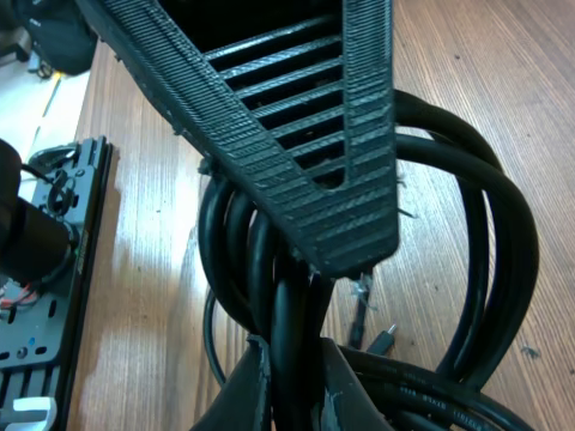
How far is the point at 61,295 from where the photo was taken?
0.341 m

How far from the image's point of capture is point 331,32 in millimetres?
77

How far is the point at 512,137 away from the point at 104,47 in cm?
54.4

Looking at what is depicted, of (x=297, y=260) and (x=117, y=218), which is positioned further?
(x=117, y=218)

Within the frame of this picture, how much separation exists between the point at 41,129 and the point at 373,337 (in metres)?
1.885

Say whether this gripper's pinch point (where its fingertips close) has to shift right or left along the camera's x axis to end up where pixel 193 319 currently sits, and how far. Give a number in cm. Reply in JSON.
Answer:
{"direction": "left", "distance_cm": 8.2}

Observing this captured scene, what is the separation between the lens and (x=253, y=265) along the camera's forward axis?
3.43 inches

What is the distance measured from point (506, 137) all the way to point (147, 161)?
36.7 cm

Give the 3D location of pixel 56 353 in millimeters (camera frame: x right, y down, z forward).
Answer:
(-185, 111, 314)

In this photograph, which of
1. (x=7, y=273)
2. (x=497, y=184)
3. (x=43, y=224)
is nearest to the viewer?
(x=497, y=184)

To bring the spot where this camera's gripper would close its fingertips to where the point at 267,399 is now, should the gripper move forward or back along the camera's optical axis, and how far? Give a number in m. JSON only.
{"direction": "back", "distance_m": 0.019}

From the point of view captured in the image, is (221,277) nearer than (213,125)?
No

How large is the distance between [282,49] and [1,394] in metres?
0.374

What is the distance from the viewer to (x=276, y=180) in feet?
0.233

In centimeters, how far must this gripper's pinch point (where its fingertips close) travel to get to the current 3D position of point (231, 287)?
2.3

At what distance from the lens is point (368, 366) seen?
0.103 meters

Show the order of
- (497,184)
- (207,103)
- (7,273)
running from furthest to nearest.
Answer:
(7,273) > (497,184) > (207,103)

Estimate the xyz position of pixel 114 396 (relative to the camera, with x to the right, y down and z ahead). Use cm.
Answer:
(-14.0, 14.7, 31.7)

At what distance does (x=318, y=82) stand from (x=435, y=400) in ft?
0.279

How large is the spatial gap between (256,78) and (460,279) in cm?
27.8

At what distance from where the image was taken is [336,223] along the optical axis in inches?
2.79

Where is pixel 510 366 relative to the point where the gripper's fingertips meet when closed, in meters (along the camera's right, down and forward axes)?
(0.154, 0.071, 0.171)

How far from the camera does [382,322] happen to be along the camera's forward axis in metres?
0.299

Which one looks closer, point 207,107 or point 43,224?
point 207,107

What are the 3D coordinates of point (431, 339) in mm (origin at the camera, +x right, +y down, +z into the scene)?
(107, 92, 285)

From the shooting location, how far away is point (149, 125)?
1.519 ft

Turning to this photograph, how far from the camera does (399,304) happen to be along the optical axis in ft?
0.992
